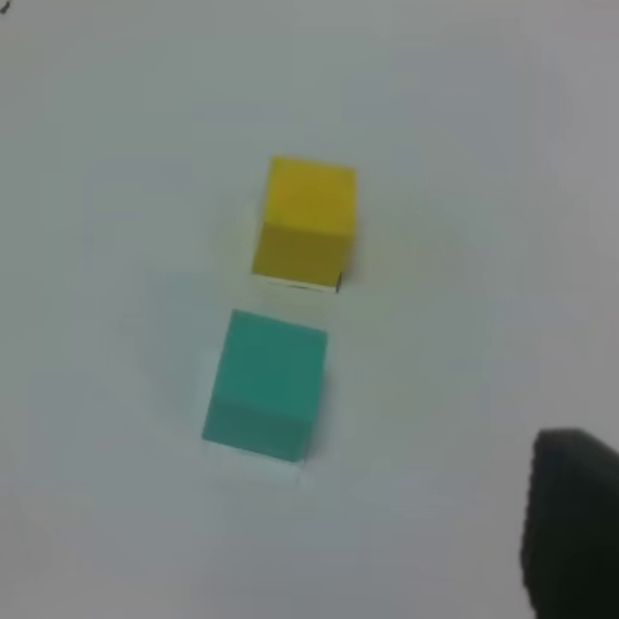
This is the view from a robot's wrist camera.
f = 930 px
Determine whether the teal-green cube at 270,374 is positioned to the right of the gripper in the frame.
Yes
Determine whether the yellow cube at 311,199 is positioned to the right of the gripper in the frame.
Yes
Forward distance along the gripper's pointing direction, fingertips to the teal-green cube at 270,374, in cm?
Approx. 21.5 cm.
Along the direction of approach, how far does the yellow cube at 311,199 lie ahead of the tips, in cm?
29.4 cm ahead.
